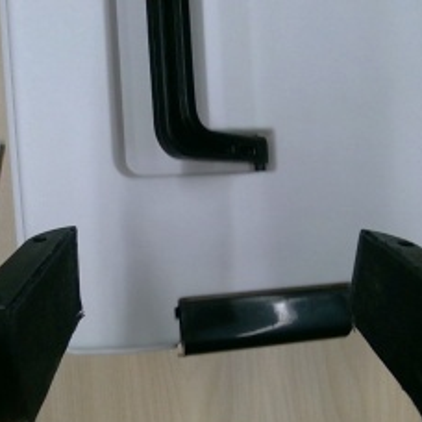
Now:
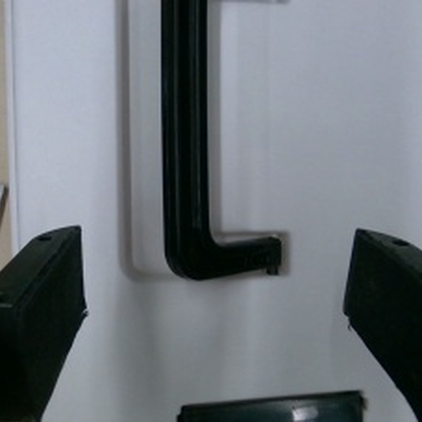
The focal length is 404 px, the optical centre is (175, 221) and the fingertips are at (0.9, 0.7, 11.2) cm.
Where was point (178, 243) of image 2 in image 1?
[168, 128]
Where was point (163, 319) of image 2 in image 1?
[157, 214]
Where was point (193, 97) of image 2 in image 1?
out of view
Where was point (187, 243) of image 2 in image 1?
[177, 128]
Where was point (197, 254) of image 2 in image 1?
[187, 135]
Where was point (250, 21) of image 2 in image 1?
out of view
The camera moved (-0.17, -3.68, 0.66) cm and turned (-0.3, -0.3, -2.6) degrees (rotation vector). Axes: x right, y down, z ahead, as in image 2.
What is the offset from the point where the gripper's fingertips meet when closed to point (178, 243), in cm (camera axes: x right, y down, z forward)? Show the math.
Match in image 1: (168, 128)
Lens distortion: small
Without the rotation = (168, 128) rotated by (0.3, 0.3, 2.6) degrees = (174, 126)
Parallax in y = 126 - 243 = -117 px
Pixels from centre = 126 - 221 = -95 px
Depth = (focal length × move down - pixels from centre × move ahead) / parallax = (404 × (-3.68) - (-95) × 0.66) / (-117) = (-1486.72 - (-62.7)) / (-117) = -1424.02 / (-117) = 12.2 cm
Right of the camera = (x - centre x) × depth / focal length = (178 - 175) × 12.2 / 404 = 0.1 cm
Down from the camera = (y - centre y) × depth / focal length = (243 - 221) × 12.2 / 404 = 0.7 cm
Offset = (right, down, depth) - fingertips = (0.1, 0.7, 12.2) - (0.9, 0.7, 11.2) = (-0.8, 0.0, 1.0) cm
Between the fingers? maybe
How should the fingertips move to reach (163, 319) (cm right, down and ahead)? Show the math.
Match in image 1: (157, 214)
Lens distortion: small
Without the rotation = (157, 214) rotated by (0.3, 0.3, 2.6) degrees = (160, 211)
Parallax in y = 211 - 319 = -108 px
Pixels from centre = 211 - 221 = -10 px
Depth = (focal length × move down - pixels from centre × move ahead) / parallax = (404 × (-3.68) - (-10) × 0.66) / (-108) = (-1486.72 - (-6.6)) / (-108) = -1480.12 / (-108) = 13.7 cm
Right of the camera = (x - centre x) × depth / focal length = (163 - 175) × 13.7 / 404 = -0.4 cm
Down from the camera = (y - centre y) × depth / focal length = (319 - 221) × 13.7 / 404 = 3.3 cm
Offset = (right, down, depth) - fingertips = (-0.4, 3.3, 13.7) - (0.9, 0.7, 11.2) = (-1.3, 2.6, 2.5) cm
Between the fingers? no
